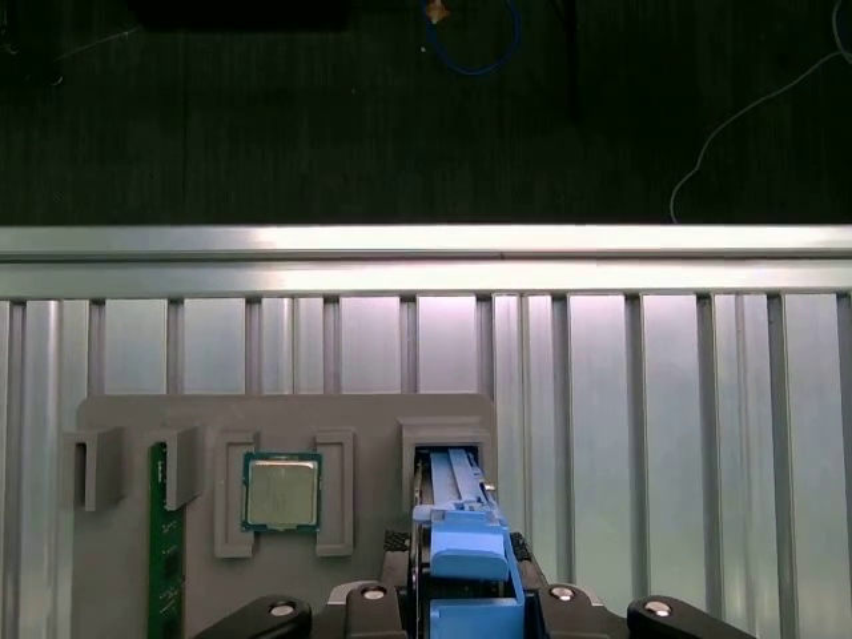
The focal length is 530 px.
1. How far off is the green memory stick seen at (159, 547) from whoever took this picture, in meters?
approximately 0.235 meters
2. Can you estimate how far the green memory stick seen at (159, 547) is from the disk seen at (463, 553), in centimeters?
approximately 18.0 centimeters
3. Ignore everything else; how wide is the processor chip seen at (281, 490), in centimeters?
approximately 3.6 centimeters
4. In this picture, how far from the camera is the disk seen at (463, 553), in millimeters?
approximately 118 millimeters
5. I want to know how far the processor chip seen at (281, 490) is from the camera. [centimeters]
approximately 24.6 centimeters
